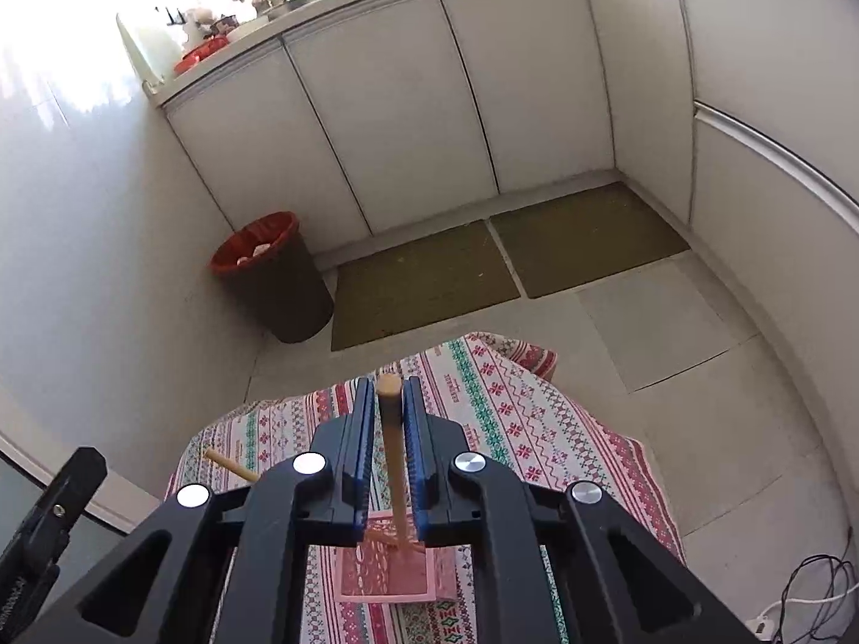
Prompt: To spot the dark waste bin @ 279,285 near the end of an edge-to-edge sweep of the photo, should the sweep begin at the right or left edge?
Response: right

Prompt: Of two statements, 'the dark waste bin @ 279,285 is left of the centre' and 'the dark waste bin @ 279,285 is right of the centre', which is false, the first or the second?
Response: the second

